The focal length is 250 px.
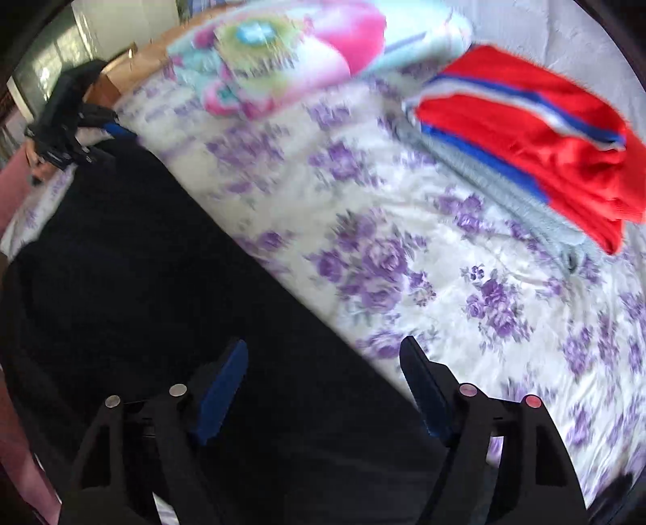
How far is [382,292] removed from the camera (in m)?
0.15

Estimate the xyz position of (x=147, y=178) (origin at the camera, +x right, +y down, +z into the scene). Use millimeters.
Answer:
(-172, -95, 183)

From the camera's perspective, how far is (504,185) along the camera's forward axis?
0.438 ft

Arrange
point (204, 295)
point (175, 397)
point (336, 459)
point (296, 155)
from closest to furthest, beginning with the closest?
1. point (175, 397)
2. point (336, 459)
3. point (204, 295)
4. point (296, 155)

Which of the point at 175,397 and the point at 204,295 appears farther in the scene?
the point at 204,295

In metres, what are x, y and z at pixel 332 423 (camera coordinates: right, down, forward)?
(0.005, 0.084, 0.123)

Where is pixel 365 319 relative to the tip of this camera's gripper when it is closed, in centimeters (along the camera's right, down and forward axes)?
(2.3, -1.1, 1.5)

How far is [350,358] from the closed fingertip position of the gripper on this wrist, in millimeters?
19

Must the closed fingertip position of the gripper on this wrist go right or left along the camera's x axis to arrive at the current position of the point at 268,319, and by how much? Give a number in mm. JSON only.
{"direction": "left", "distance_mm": 35}

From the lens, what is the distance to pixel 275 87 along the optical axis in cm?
15.2

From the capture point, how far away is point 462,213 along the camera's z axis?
163 mm

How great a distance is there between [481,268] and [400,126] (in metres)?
0.15

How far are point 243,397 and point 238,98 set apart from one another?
0.23m

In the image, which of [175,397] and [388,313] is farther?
[388,313]

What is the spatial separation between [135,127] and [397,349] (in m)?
0.43

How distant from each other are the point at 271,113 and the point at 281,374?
0.661 feet

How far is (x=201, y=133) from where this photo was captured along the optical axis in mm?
203

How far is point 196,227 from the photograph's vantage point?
0.546 ft

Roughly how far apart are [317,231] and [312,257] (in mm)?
19

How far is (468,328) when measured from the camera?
0.14m

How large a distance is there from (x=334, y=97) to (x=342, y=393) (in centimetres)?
24.9

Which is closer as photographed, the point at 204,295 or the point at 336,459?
the point at 336,459

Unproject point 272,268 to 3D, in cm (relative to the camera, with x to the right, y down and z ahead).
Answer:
(-3.3, -0.4, 15.8)

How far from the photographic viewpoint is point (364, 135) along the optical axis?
7.47 inches

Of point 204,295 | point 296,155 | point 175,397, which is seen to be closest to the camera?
point 175,397

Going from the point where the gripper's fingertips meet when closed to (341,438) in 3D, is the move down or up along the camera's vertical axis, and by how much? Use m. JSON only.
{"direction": "down", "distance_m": 0.056}

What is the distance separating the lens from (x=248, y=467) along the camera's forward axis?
0.357ft
